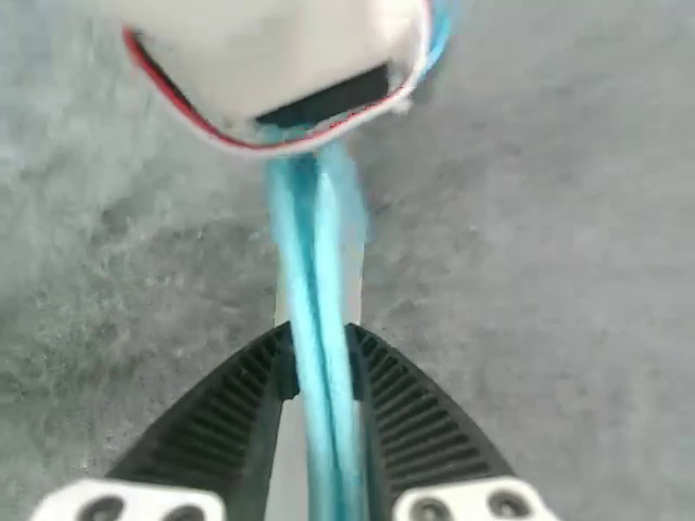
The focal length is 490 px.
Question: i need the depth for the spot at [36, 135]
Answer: ~8.7 inches

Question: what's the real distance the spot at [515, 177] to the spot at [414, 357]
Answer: ~4.9 inches

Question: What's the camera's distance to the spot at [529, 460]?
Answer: ~11.1 inches

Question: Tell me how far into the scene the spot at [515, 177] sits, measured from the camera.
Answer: ~11.6 inches

